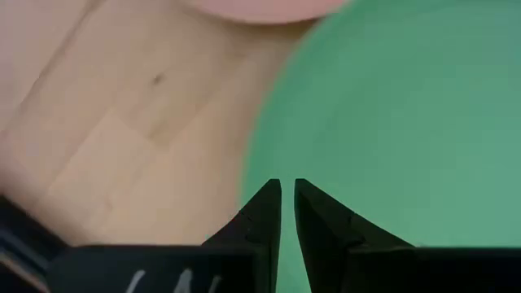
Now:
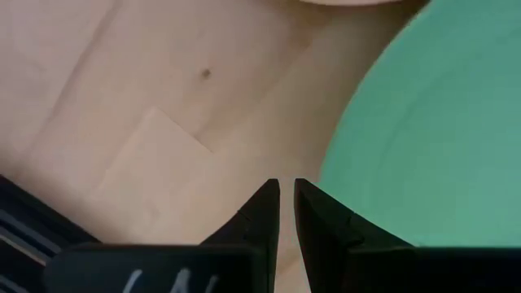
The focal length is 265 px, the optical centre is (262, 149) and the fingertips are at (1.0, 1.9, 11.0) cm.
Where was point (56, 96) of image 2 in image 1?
[24, 95]
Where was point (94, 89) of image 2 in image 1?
[59, 91]
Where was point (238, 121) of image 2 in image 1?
[183, 123]
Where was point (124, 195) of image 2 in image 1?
[80, 189]
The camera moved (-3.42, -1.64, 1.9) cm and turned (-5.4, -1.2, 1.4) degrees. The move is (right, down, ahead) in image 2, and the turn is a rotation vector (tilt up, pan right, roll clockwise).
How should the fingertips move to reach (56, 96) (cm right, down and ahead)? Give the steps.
Same point in image 1: (24, 95)
Lens distortion: small
With the camera's turn undone = (24, 95) rotated by (5.4, 1.2, -1.4) degrees = (27, 76)
Disparity in x = 27 - 56 = -29 px
Pixels from centre = 27 - 262 = -235 px
Depth = (focal length * move right - pixels from centre * move ahead) / disparity = (265 * (-3.42) - (-235) * 1.9) / (-29) = (-906.3 - (-446.5)) / (-29) = -459.8 / (-29) = 15.9 cm
Right of the camera ~ -12.6 cm
Down from the camera ~ -3.2 cm
Offset = (right, down, depth) - fingertips = (-12.6, -3.2, 15.9) - (1.0, 1.9, 11.0) = (-13.6, -5.1, 4.9) cm
Would the fingertips close on that exact spot? no
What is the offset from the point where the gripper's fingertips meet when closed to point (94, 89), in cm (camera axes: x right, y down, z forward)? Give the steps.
Same point in image 1: (59, 91)
Lens distortion: small
With the camera's turn undone = (59, 91) rotated by (5.4, 1.2, -1.4) degrees = (61, 70)
Disparity in x = 61 - 94 = -33 px
Pixels from centre = 61 - 262 = -201 px
Depth = (focal length * move right - pixels from centre * move ahead) / disparity = (265 * (-3.42) - (-201) * 1.9) / (-33) = (-906.3 - (-381.9)) / (-33) = -524.4 / (-33) = 15.9 cm
Right of the camera = (x - centre x) * depth / focal length = (94 - 262) * 15.9 / 265 = -10.1 cm
Down from the camera = (y - centre y) * depth / focal length = (89 - 149) * 15.9 / 265 = -3.6 cm
Offset = (right, down, depth) - fingertips = (-10.1, -3.6, 15.9) - (1.0, 1.9, 11.0) = (-11.1, -5.5, 4.9) cm
Would the fingertips close on that exact spot? no
